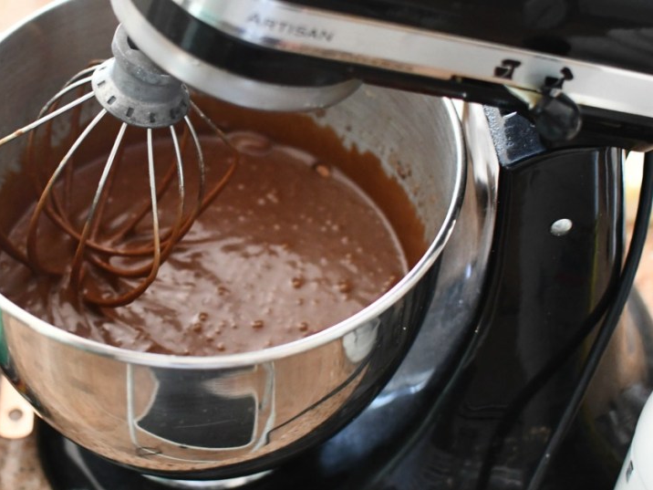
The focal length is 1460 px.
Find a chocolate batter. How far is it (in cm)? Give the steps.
Position in the image: (236, 256)
Endpoints: (8, 297), (416, 223)
Span in pixels = √((416 - 8)² + (297 - 223)²) = 415 px
Physical span ≈ 19.1 cm
Distance = focal length · physical span / span in pixels = 1460 · 19.1 / 415 = 67.2 cm
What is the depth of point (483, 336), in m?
0.594
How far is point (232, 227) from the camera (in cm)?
68.9
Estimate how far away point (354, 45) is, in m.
0.473
